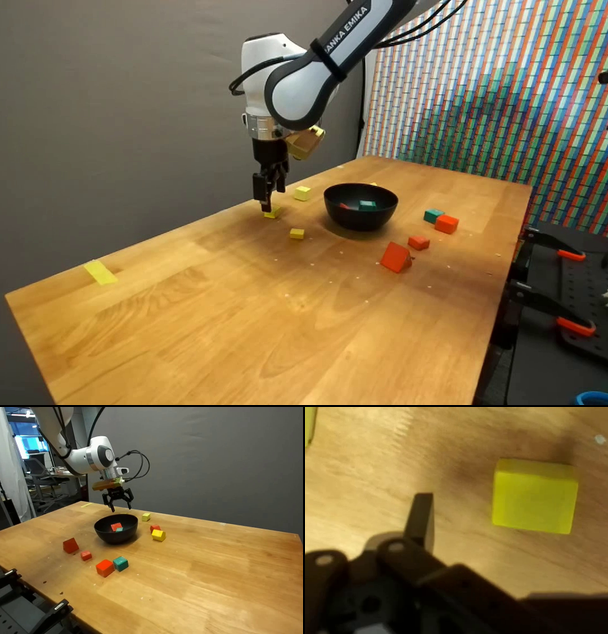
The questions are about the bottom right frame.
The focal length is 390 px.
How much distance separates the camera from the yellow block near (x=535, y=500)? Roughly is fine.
Looking through the camera, the yellow block near (x=535, y=500) is about 0.18 m away.
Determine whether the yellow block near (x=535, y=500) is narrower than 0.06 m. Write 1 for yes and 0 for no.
1
